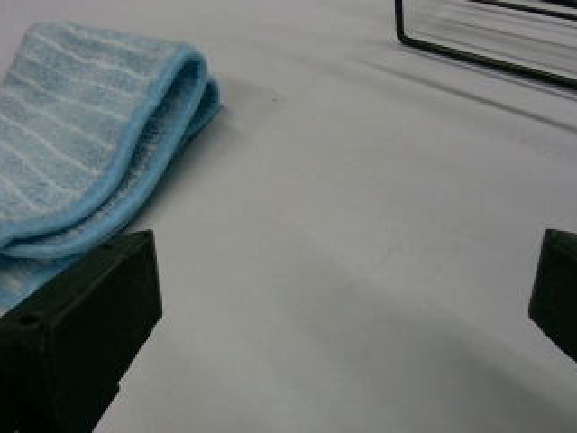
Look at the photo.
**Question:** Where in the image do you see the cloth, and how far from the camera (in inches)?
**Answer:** (51,163), 8 inches

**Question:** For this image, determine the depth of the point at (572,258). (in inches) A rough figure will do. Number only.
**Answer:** 3

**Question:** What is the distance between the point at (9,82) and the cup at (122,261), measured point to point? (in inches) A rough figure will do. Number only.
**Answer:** Not visible

